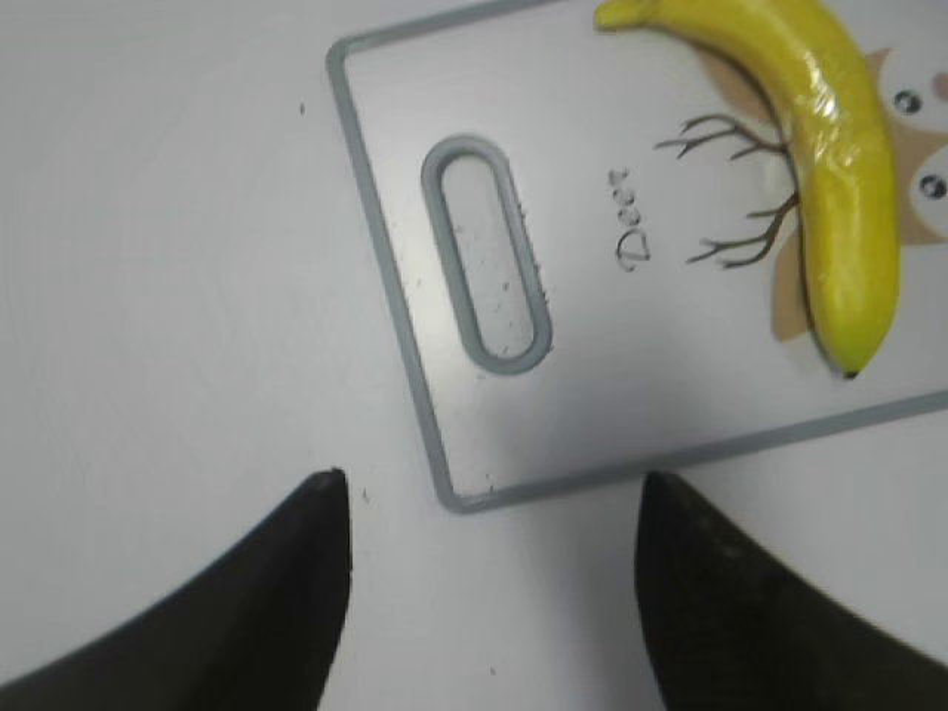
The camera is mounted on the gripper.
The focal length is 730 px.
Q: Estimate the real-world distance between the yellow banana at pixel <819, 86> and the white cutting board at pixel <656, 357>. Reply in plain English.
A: About 124 millimetres, straight-line.
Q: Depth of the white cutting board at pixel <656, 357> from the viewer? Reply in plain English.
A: It's roughly 322 millimetres from the lens.
